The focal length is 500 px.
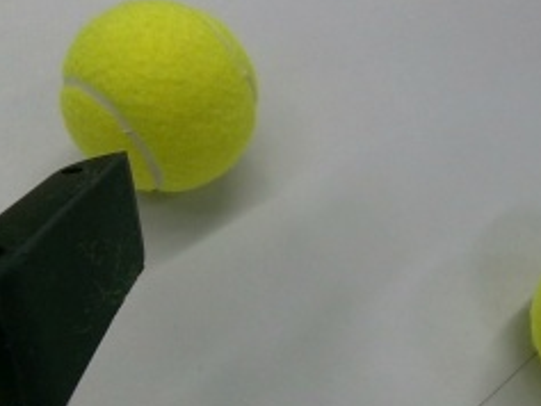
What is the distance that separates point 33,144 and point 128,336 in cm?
9.1

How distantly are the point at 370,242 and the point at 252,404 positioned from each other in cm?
7.5

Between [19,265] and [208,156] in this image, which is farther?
[208,156]

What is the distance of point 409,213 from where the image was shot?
0.201 metres

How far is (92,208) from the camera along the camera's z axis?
0.271 feet

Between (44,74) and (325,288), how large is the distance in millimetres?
154

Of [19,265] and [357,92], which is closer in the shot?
[19,265]

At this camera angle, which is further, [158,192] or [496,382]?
[158,192]

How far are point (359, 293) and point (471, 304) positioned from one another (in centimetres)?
4.4

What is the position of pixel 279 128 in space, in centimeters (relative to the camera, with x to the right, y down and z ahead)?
(0.5, -3.2, 22.0)

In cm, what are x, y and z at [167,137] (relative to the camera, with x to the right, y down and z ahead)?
(-3.1, -2.0, 15.7)

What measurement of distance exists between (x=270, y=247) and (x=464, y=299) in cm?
7.8

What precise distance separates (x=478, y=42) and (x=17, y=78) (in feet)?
0.735

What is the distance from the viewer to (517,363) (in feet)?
0.562

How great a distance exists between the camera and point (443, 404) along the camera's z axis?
0.163 metres

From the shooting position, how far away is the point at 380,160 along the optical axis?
0.700ft

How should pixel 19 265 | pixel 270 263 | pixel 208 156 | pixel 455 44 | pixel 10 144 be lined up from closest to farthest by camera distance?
1. pixel 19 265
2. pixel 208 156
3. pixel 270 263
4. pixel 10 144
5. pixel 455 44

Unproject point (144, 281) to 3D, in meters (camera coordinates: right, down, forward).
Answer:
(-0.044, 0.028, 0.182)

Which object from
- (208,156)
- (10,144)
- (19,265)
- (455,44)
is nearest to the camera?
(19,265)

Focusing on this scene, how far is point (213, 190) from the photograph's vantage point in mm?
202

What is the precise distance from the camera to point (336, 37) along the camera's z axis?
0.252m

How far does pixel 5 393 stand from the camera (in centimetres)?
7.0

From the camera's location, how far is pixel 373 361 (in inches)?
6.68
